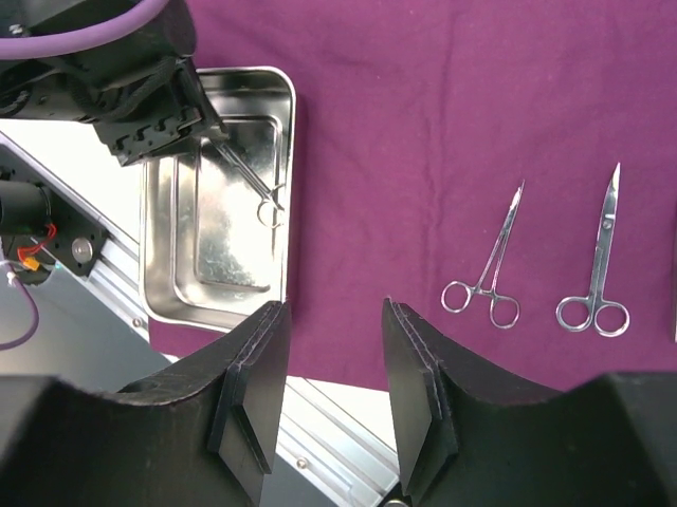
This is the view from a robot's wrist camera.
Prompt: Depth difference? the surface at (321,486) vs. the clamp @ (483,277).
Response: By about 2.8 in.

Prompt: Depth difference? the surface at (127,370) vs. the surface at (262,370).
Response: By about 14.9 in.

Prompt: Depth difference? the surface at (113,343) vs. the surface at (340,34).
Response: By about 4.5 in.

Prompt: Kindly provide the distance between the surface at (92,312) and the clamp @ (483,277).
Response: About 17.3 in, straight-line.

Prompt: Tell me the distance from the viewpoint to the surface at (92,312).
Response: Roughly 19.3 in.

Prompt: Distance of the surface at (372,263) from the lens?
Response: Roughly 15.0 in.

